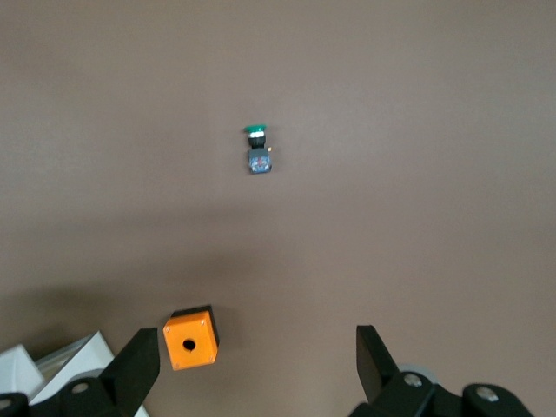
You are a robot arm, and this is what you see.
Camera-to-spot at pixel (349, 221) range (mm)? Digits only. -> 606
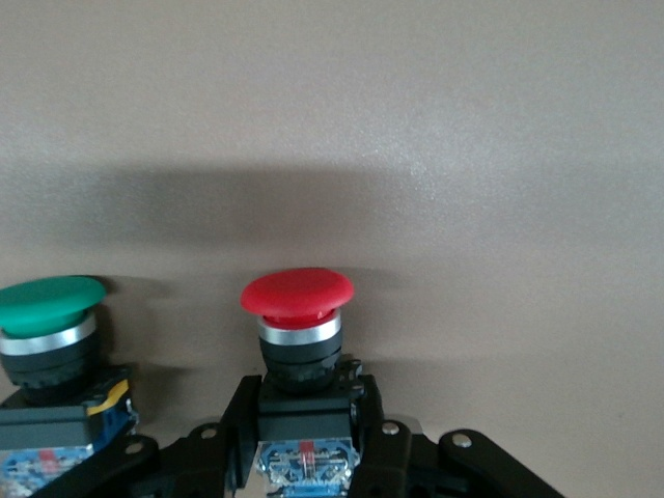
Camera-to-spot at pixel (70, 383) range (mm)? Digits only. -> 142
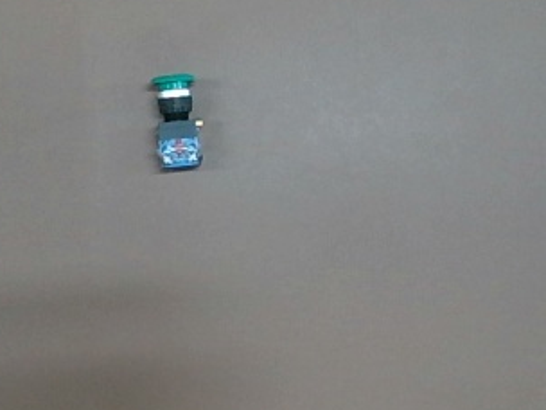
Camera-to-spot at pixel (356, 54) range (mm)? Digits only. -> 622
